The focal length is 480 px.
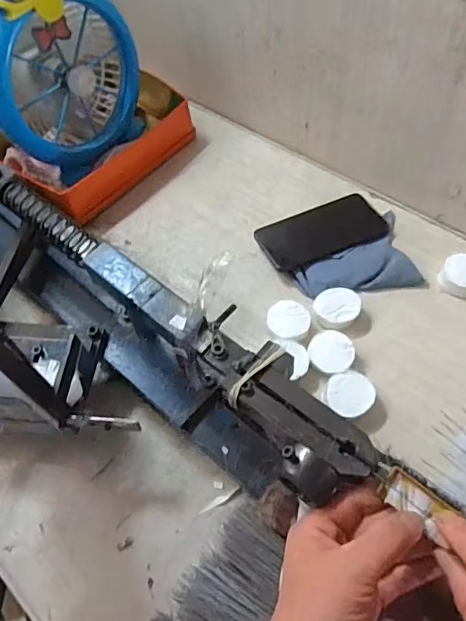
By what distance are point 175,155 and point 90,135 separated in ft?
0.43

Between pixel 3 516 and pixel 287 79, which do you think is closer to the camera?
pixel 3 516

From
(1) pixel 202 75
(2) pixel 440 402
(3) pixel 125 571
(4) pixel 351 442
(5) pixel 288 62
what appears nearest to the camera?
(4) pixel 351 442

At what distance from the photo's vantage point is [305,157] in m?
0.69

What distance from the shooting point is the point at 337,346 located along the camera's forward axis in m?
0.51

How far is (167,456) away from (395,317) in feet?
0.96

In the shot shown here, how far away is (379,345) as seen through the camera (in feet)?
1.75

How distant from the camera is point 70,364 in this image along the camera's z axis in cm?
42.3

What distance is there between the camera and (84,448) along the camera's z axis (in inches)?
19.53

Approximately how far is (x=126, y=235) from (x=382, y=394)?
14.94 inches

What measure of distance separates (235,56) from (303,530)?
614 mm

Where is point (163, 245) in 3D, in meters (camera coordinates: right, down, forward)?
(-0.091, -0.087, 0.631)

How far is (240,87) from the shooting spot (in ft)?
2.28

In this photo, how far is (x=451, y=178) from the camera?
56.1 centimetres

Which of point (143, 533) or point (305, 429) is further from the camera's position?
point (143, 533)

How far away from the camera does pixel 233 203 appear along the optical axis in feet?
2.19

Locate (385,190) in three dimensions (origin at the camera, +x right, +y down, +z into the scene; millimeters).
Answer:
(207, -163, 638)

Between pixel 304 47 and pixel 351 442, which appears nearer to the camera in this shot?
pixel 351 442

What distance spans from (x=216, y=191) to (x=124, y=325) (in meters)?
0.27

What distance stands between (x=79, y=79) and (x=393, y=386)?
543 mm

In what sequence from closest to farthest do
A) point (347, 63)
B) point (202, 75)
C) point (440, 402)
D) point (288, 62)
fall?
point (440, 402)
point (347, 63)
point (288, 62)
point (202, 75)

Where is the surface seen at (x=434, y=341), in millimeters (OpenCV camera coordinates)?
(223, 33, 532)

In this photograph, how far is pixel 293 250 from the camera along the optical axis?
587 millimetres
